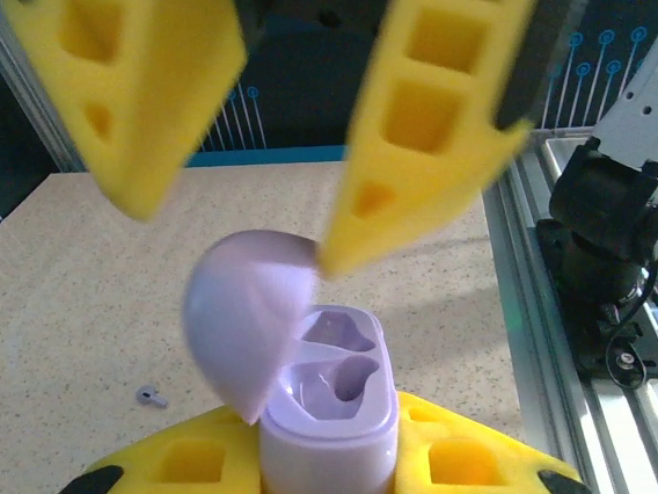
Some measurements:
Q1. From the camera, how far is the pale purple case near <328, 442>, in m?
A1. About 0.055 m.

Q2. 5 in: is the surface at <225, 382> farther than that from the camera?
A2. Nope.

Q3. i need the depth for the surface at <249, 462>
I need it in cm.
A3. About 6.2 cm.

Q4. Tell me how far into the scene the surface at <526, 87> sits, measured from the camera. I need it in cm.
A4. About 6.7 cm.

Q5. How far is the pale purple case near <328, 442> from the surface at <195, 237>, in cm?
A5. About 55.9 cm.

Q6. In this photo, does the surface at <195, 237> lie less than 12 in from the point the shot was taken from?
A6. Nope.

